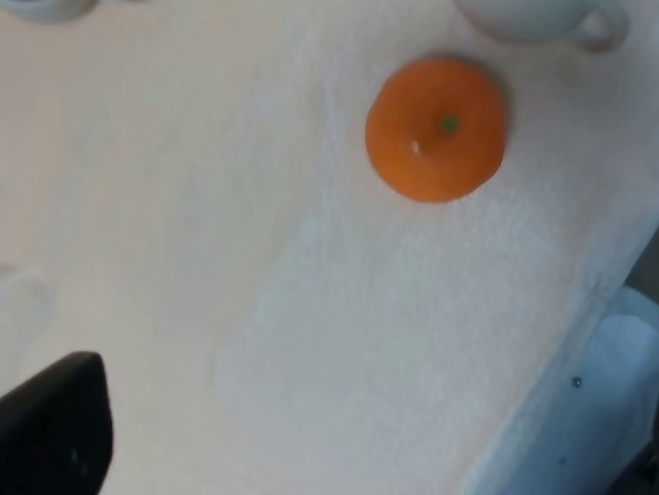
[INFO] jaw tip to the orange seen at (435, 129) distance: 22 cm
